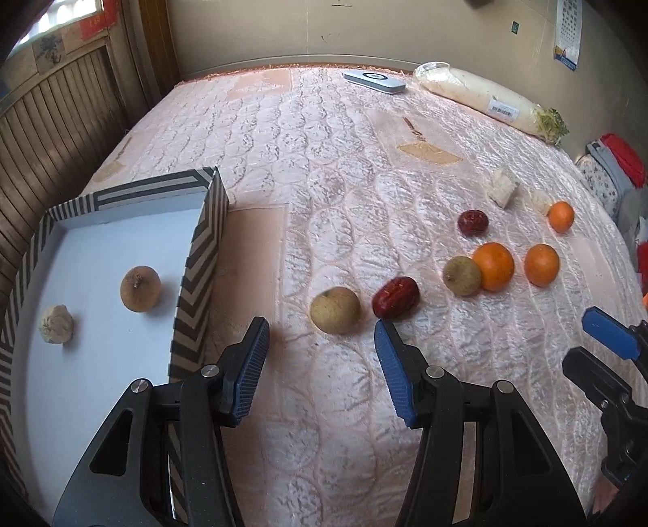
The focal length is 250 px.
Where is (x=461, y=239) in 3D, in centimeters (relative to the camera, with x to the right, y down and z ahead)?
(10.5, -1.9, 16.3)

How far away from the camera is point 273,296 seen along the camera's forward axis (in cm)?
13.7

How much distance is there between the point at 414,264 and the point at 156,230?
0.186 metres

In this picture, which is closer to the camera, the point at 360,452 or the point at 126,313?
the point at 360,452

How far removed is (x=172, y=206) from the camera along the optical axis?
0.548ft

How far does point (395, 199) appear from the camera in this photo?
181mm

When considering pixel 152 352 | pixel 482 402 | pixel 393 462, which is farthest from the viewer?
pixel 152 352

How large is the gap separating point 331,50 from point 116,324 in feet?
2.409

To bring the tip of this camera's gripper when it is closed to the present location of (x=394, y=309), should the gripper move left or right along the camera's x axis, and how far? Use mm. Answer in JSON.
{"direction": "right", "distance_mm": 38}

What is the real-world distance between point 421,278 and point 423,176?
0.104m

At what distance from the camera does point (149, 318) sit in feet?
0.408

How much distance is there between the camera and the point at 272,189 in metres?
0.182

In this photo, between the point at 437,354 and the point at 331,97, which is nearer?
the point at 437,354

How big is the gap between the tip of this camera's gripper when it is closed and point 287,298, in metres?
0.025

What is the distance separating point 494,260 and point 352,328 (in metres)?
0.097

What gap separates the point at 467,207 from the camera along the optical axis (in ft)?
0.594

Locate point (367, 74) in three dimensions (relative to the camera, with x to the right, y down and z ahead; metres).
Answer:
(0.077, -0.315, 0.319)

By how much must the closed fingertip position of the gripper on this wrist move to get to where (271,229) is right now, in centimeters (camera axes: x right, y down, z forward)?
(-3.2, -5.8, 3.1)

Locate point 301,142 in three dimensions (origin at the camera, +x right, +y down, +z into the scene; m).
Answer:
(-0.019, -0.118, 0.220)

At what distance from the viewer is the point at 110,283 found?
0.134m

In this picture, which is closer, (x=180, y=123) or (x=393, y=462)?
(x=393, y=462)

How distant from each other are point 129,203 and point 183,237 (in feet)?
0.227

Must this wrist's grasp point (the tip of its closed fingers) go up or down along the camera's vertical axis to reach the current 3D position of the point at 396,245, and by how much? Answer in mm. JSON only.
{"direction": "up", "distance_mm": 47}

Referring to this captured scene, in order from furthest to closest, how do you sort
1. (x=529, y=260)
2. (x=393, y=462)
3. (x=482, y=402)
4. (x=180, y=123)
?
(x=180, y=123) > (x=529, y=260) > (x=393, y=462) > (x=482, y=402)

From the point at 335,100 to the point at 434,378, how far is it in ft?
1.075

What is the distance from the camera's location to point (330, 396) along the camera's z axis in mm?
110

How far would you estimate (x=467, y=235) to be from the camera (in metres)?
0.165
